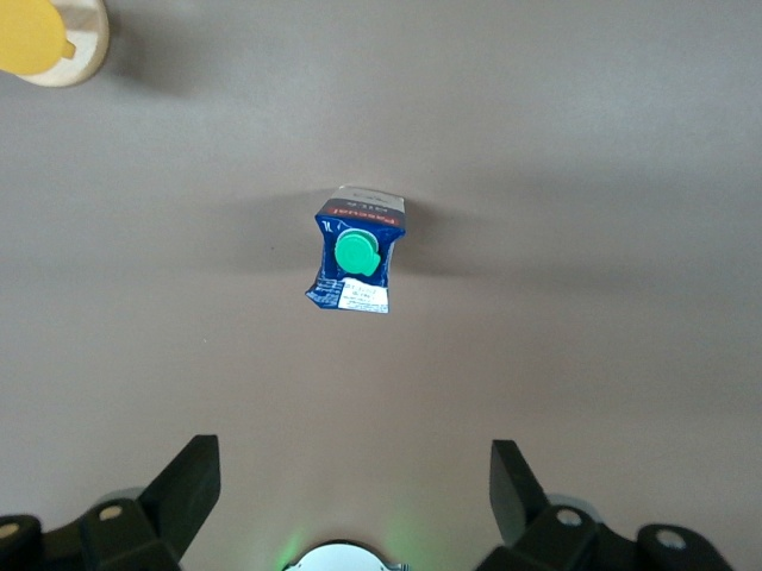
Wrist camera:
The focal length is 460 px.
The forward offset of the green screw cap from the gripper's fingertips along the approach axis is 19 cm.
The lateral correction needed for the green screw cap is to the left.
